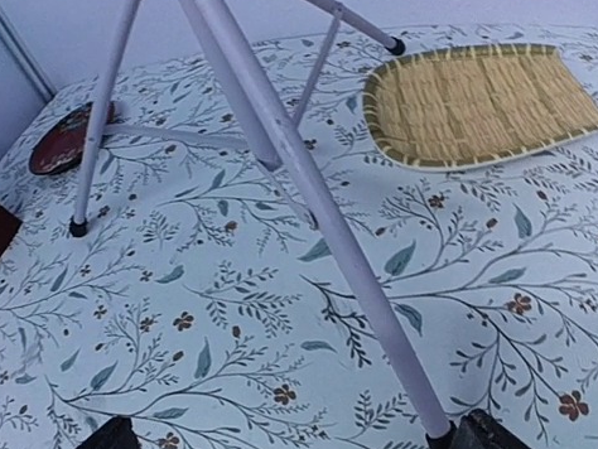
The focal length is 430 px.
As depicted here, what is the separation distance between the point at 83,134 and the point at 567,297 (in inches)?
24.28

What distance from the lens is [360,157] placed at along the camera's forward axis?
1.237 ft

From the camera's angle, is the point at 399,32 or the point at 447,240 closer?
the point at 447,240

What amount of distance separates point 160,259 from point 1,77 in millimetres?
653

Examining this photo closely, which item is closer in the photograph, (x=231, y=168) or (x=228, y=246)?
(x=228, y=246)

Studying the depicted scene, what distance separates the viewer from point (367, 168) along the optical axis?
0.366 meters

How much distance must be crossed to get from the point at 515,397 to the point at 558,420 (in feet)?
0.100

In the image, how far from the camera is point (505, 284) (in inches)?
10.34

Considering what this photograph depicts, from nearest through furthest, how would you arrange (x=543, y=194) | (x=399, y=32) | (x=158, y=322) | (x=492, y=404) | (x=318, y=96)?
(x=492, y=404), (x=543, y=194), (x=158, y=322), (x=318, y=96), (x=399, y=32)

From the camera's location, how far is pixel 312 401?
25.3 cm

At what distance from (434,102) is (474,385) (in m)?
0.260

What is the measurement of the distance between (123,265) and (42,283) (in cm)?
11.4

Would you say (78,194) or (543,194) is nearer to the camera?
(543,194)

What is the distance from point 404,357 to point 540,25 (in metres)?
0.464

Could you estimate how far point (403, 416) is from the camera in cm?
23.1

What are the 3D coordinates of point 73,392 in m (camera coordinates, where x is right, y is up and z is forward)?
(-0.185, -0.140, 0.304)

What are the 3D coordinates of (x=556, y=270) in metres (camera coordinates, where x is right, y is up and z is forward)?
(0.175, -0.031, 0.255)

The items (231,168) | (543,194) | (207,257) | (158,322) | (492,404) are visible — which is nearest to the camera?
(492,404)

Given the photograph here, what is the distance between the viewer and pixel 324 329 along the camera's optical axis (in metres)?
0.284

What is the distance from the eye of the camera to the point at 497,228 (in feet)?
0.953

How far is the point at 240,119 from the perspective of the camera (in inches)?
11.55

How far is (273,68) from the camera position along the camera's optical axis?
20.69 inches

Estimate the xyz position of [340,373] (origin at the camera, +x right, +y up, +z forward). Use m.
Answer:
(0.026, -0.094, 0.260)
